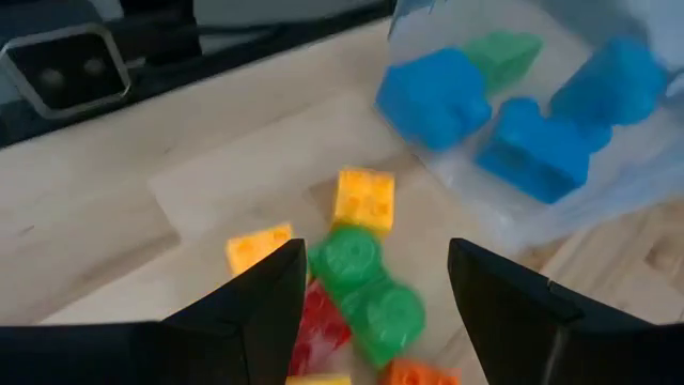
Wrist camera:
**Question:** From the camera's view, to catch the red block at <324, 335> before it topples sideways into the blue block at <431, 101>, put the support on its left or right side?
**Answer:** right

**Question:** Sliding the blue block at <431, 101> toward the red block at <324, 335>? Push it left or right, as the camera sees it?
**Answer:** left

**Question:** Would a camera move just long enough to touch the blue block at <431, 101> be too short to touch the red block at <324, 335>?
**Answer:** no

